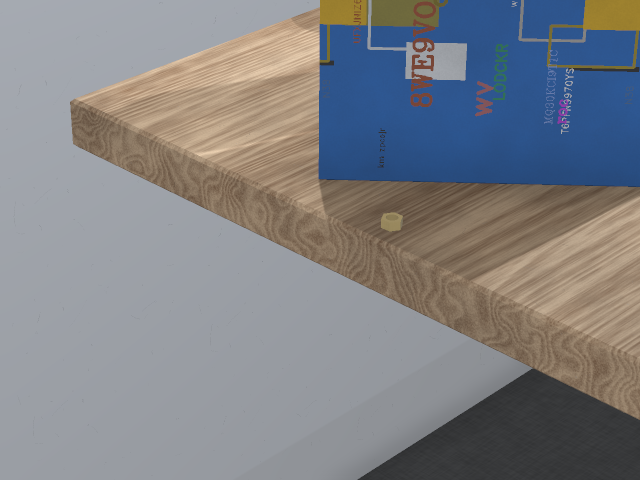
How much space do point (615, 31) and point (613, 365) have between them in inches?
7.07

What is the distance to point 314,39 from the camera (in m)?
1.044

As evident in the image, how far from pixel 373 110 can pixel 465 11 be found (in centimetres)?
6.9

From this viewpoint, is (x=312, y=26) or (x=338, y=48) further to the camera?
(x=312, y=26)

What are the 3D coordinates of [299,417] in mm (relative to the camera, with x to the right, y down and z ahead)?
(-20, 172, 1678)

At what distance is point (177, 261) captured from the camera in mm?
1471

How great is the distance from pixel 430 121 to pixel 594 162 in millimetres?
86

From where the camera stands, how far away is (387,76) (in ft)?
2.793

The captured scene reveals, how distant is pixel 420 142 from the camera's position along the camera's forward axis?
0.868 m

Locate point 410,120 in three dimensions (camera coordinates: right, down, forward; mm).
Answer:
(45, -60, 862)

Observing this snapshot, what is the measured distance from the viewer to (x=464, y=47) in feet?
2.764

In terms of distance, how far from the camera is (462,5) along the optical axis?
832 mm

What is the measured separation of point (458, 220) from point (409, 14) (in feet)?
0.337

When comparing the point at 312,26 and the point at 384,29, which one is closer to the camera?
the point at 384,29

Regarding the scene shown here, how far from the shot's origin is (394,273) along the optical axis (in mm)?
825

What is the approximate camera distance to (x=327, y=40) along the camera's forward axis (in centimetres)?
84.3

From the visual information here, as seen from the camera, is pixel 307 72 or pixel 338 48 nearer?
pixel 338 48

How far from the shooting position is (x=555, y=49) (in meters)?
0.841

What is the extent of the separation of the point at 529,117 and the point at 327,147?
0.102 metres

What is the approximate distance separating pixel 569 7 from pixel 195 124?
0.221 meters

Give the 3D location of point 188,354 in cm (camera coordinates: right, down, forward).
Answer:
(-11.6, 10.1, 152.4)
